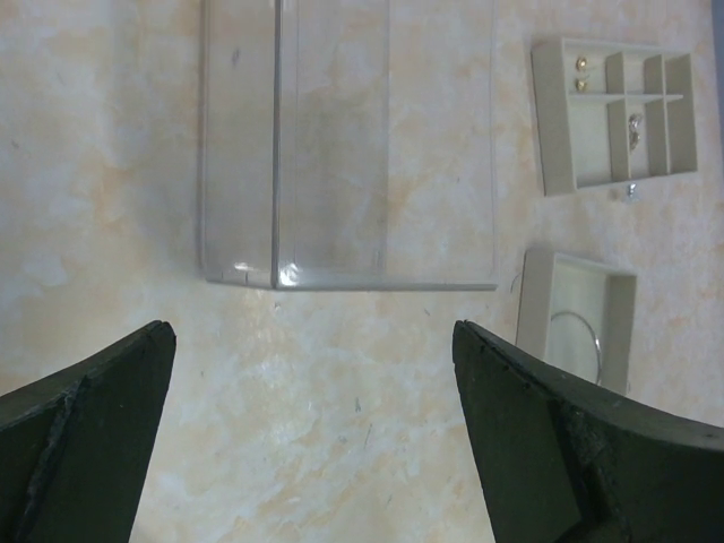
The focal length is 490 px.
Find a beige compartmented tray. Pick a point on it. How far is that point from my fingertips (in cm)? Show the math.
Where the fingertips would meet: pixel (311, 335), depth ≈ 14.9 cm
Beige compartmented tray: pixel (637, 76), depth ≈ 51.0 cm
Ahead = object depth - fingertip depth = 51.0 - 14.9 = 36.1 cm
Right of the fingertips ≈ 34.4 cm
Down from the fingertips ≈ -22.5 cm
Straight-line distance = √(ahead² + right² + down²) = √(36.1² + 34.4² + (-22.5)²) = 54.7 cm
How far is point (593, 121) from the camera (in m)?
0.476
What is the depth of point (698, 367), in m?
0.595
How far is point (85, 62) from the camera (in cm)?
26.2
